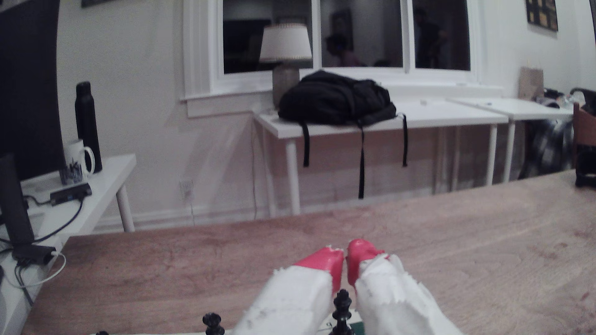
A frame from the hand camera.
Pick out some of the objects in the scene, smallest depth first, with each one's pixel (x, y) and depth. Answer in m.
- black monitor: [30, 128], 0.579 m
- black usb hub: [80, 192], 0.711 m
- white mug: [76, 171], 0.790 m
- black backpack: [321, 97], 1.456 m
- white desk: [440, 114], 1.681 m
- white desk: [516, 109], 1.858 m
- framed picture: [341, 21], 1.981 m
- brown paper bag: [531, 85], 2.301 m

